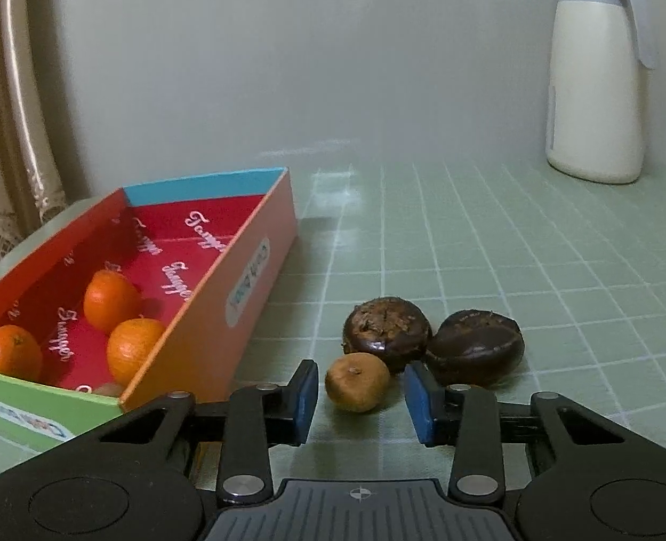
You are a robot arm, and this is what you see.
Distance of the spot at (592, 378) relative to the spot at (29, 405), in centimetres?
approx. 24.8cm
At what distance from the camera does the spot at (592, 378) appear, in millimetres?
approx. 155mm
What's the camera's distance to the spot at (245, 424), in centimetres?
approx. 8.2cm
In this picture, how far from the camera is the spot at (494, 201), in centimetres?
approx. 34.4cm
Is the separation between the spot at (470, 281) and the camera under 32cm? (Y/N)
Y
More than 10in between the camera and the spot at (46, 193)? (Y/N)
Y
